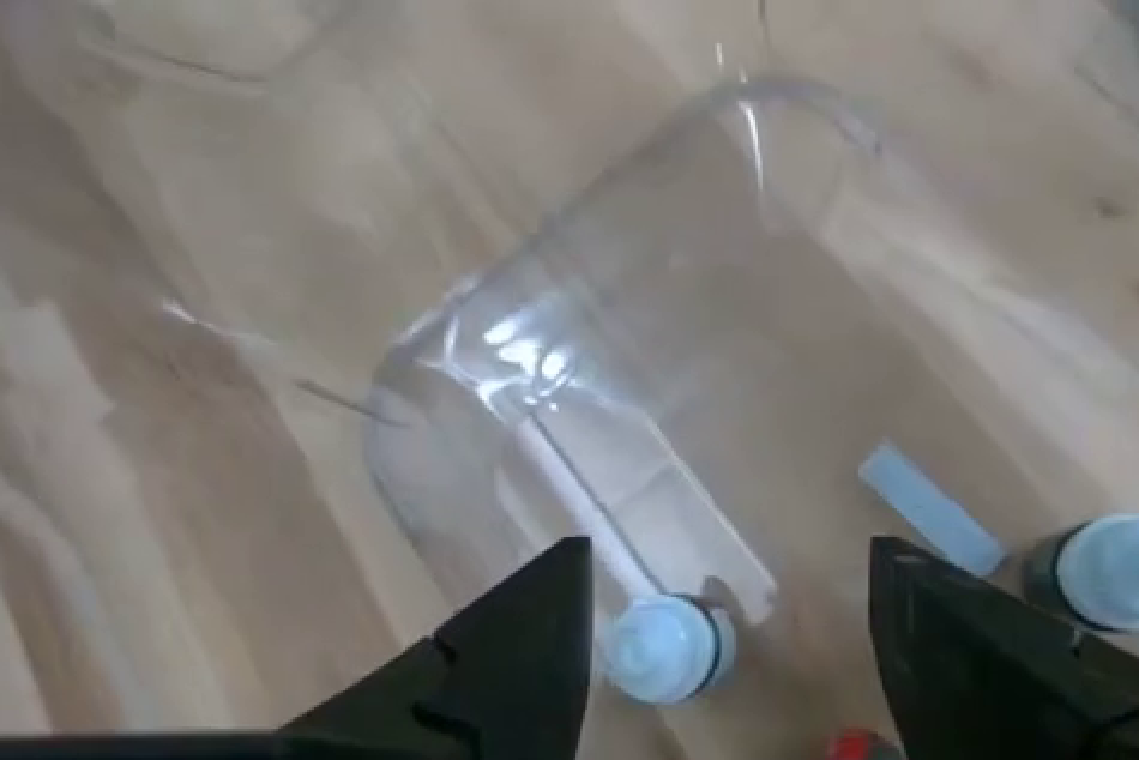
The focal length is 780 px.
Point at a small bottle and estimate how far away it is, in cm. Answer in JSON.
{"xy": [665, 648], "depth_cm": 12.2}
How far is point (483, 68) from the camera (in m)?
0.215
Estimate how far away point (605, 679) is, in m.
0.169
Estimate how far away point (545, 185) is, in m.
0.201
